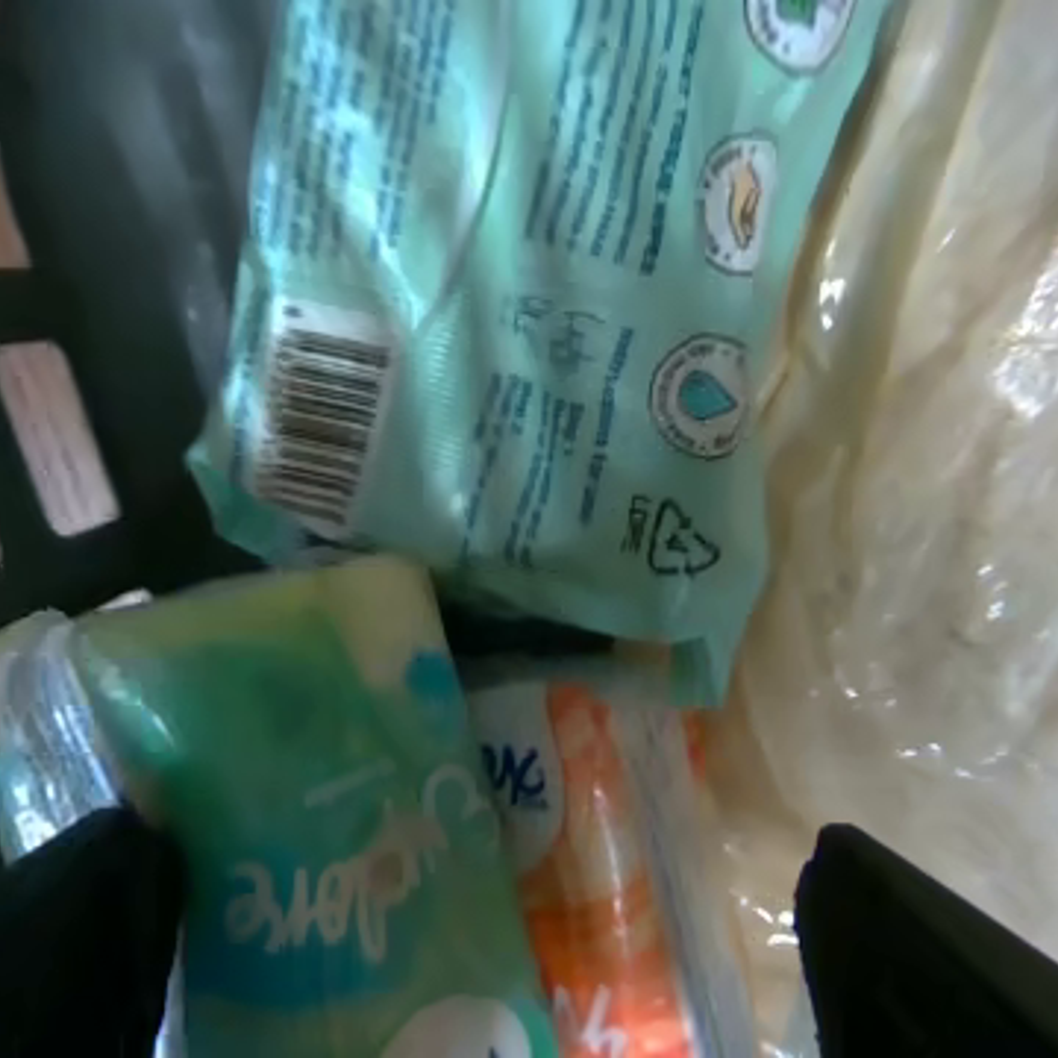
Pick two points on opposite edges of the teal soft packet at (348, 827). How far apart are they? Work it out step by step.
True size ~ 3.4 cm
Endpoints: (188, 873), (483, 790)
Size in pixels = sqrt((483 - 188)**2 + (873 - 790)**2) = 306 px
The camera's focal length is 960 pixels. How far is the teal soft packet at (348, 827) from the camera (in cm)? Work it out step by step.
Depth = focal length * true size / size in pixels = 960 * 3.4 / 306 = 10.7 cm
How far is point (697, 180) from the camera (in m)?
0.100
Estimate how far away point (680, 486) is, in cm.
10.9
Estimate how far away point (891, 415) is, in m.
0.111
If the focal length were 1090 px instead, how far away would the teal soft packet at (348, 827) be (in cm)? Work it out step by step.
Depth = focal length * true size / size in pixels = 1090 * 3.4 / 306 = 12.1 cm
